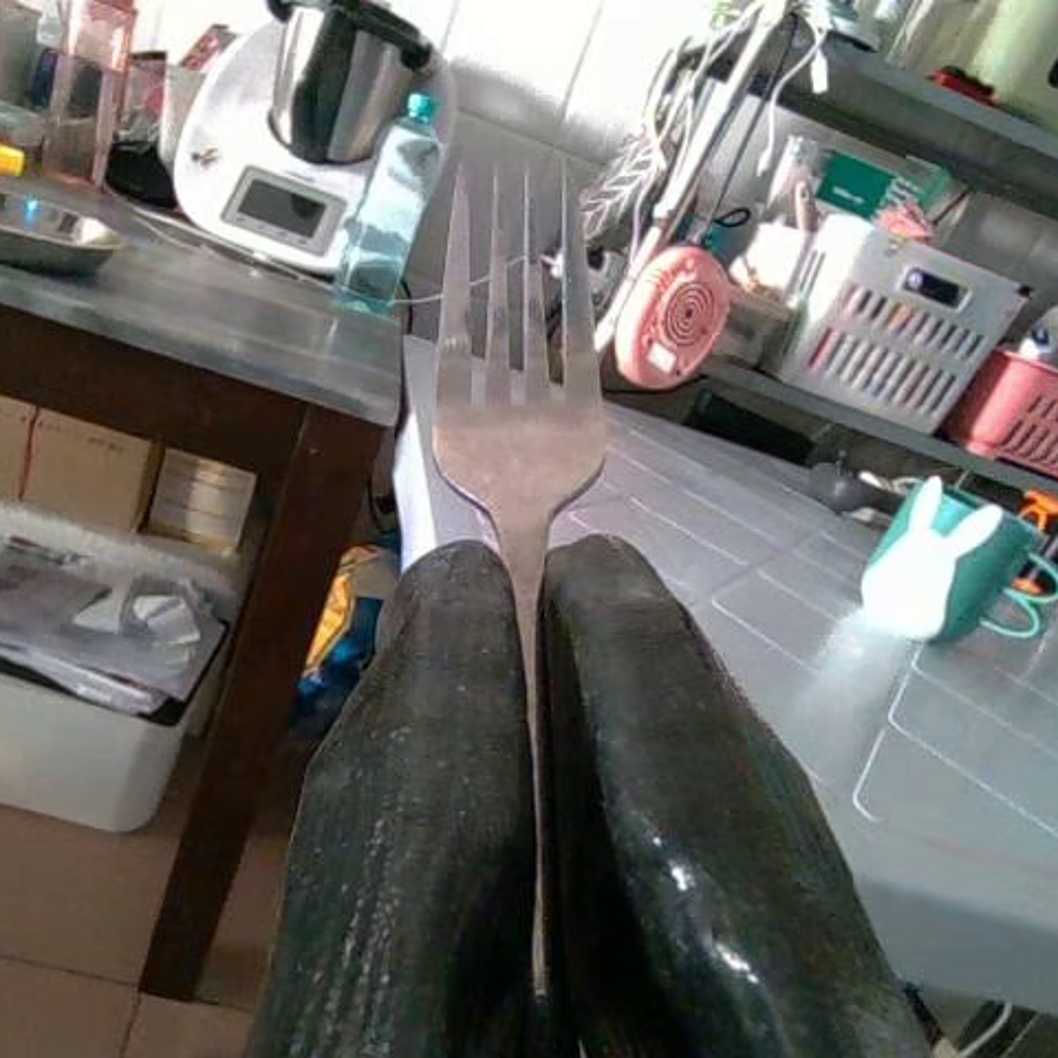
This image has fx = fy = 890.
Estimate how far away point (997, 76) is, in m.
0.99
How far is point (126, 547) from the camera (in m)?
1.21
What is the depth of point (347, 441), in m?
0.72
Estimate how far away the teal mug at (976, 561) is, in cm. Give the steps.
Actual size ≈ 9.5 cm
Opposite edges: (937, 640), (1002, 510)
Size in pixels = √((1002 − 937)² + (640 − 510)²) = 145 px
Depth = focal length × actual size ÷ size in pixels = 890 × 9.5 ÷ 145 = 58.3 cm
